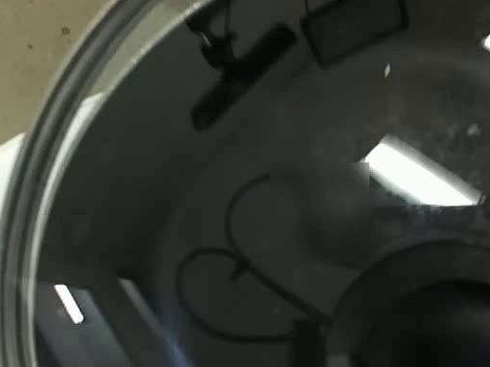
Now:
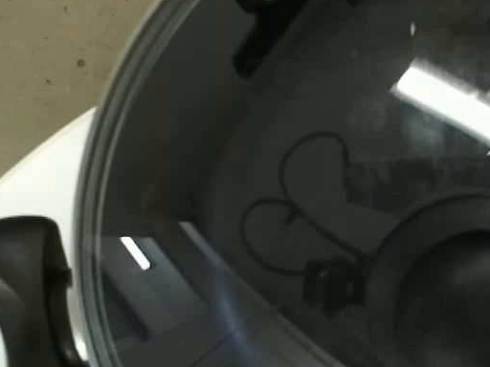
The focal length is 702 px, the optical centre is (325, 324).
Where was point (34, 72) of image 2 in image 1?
[17, 35]
